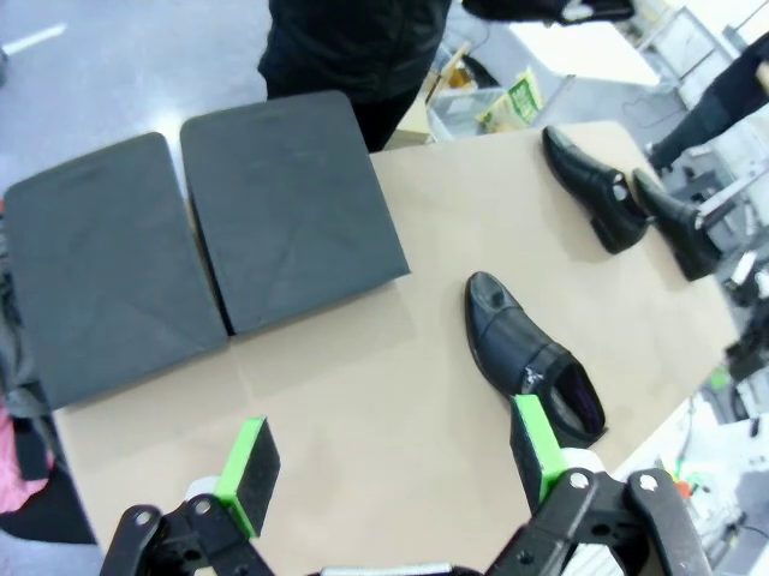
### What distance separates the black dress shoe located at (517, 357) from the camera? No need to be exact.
Maybe 0.51 metres.

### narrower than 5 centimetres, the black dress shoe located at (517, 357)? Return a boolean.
false

